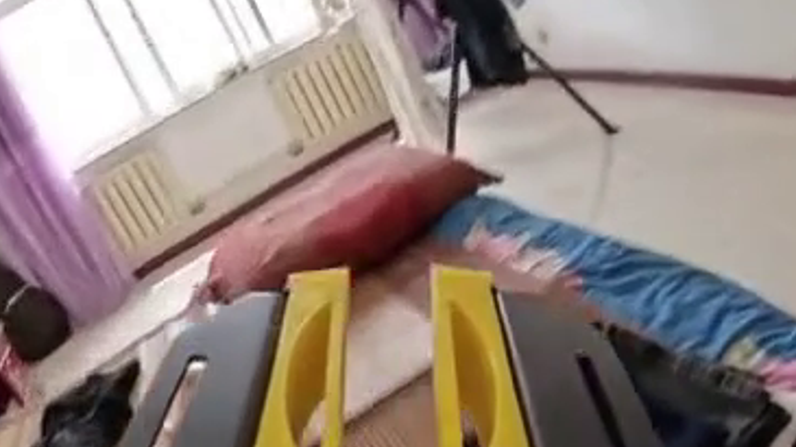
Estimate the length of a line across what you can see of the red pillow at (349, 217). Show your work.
Physical size ≈ 79.7 cm
Opposite edges: (211, 299), (452, 157)
Size in the image = sqrt((452 - 211)^2 + (299 - 157)^2) = 280 px
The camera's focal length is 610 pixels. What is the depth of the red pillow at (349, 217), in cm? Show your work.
Depth = focal length * physical size / size in the image = 610 * 79.7 / 280 = 173.6 cm
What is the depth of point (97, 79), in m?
4.621
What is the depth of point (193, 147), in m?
4.985
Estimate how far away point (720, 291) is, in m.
0.949
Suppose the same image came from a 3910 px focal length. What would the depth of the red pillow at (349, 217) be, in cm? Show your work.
Depth = focal length * physical size / size in the image = 3910 * 79.7 / 280 = 1113.0 cm
